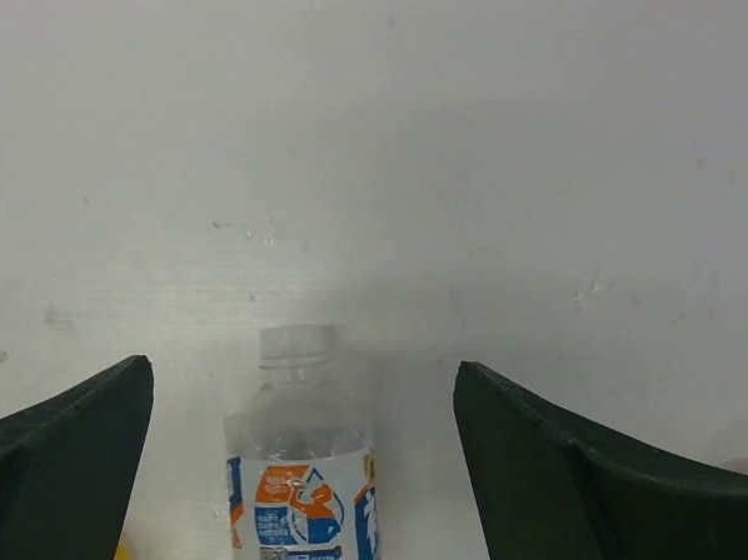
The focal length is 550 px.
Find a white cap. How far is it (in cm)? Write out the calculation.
Pixel: (295, 343)
Endpoints: (261, 348), (326, 344)
Size in pixels = √((326 − 261)² + (348 − 344)²) = 65 px
Actual size ≈ 3.5 cm
Distance = focal length × actual size ÷ size in pixels = 550 × 3.5 ÷ 65 = 29.6 cm
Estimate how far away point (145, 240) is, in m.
0.295
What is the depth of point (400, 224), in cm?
28.9
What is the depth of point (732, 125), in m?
0.282
